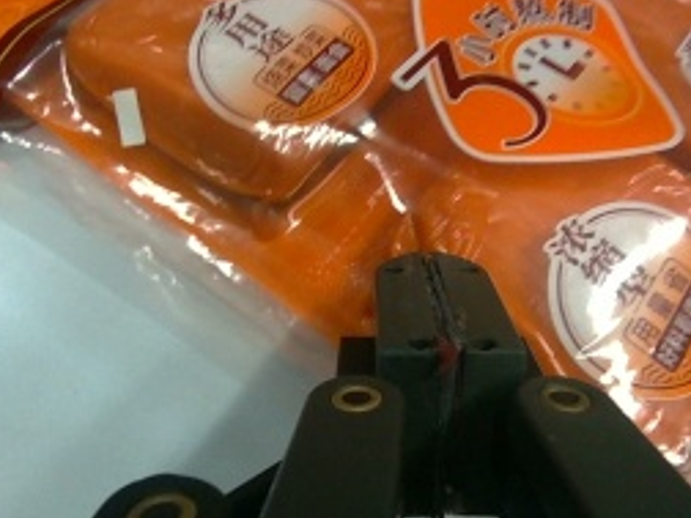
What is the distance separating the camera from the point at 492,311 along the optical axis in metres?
0.084

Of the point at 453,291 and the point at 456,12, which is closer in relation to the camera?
the point at 453,291

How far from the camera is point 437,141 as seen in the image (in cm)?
10.5

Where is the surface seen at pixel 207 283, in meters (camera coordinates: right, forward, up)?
(-0.024, 0.105, -0.004)

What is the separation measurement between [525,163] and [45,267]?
0.299 ft

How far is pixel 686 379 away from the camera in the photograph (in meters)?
0.097

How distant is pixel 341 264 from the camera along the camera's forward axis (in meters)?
0.098

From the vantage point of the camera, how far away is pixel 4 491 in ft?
0.316

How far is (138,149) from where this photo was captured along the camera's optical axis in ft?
0.391

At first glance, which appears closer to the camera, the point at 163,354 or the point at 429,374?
the point at 429,374

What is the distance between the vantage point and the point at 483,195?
103 millimetres

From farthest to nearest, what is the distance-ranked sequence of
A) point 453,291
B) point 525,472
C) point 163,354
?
point 163,354 → point 453,291 → point 525,472

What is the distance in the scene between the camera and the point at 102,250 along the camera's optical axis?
0.379 feet

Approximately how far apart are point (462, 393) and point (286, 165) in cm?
4.7

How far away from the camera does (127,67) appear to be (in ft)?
0.393

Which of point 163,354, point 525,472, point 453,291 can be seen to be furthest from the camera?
point 163,354

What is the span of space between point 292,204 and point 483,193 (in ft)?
0.109

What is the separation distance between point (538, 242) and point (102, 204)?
83mm

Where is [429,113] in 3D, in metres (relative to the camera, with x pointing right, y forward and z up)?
(0.015, 0.107, 0.026)

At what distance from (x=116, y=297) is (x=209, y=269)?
0.076ft

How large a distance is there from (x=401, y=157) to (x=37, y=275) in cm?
7.1

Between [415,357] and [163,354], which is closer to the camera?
[415,357]

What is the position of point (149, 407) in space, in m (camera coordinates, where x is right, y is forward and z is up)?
(-0.034, 0.104, -0.026)
